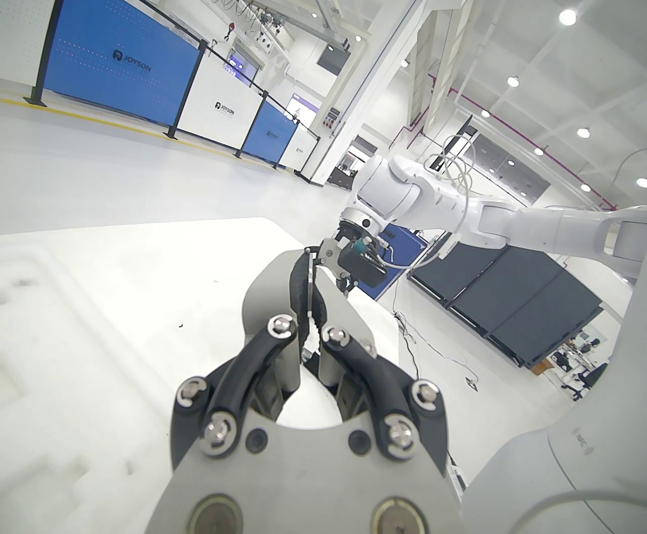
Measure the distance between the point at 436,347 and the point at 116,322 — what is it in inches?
126.41

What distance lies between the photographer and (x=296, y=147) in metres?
5.70

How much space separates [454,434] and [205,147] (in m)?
4.43

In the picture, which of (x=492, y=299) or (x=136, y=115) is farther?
(x=492, y=299)

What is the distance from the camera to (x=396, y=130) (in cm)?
740.0

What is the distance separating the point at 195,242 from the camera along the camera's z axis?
50.5cm

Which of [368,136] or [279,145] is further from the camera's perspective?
[368,136]

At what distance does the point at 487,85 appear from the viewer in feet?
19.65

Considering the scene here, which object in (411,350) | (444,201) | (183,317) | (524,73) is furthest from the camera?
(524,73)

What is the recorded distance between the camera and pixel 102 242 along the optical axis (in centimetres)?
35.8

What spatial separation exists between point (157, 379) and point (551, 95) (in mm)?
8405

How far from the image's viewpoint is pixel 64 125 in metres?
1.76

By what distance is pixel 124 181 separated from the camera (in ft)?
5.47

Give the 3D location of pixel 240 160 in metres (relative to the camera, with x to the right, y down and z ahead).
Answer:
(-1.190, -1.915, 4.151)

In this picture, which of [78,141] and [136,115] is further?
[136,115]

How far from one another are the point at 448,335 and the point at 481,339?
4.258ft

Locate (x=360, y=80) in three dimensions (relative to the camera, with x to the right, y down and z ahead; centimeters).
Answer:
(116.3, -431.4, 530.5)

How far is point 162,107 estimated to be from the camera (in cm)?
275.2

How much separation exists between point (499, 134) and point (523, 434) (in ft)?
28.61

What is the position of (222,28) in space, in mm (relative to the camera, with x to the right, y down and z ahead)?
(-1576, -4403, 4089)

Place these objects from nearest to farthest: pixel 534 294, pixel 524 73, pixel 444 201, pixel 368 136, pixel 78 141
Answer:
pixel 444 201
pixel 78 141
pixel 534 294
pixel 524 73
pixel 368 136

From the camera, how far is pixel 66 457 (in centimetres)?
16.3

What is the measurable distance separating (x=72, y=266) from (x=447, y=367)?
3067 millimetres
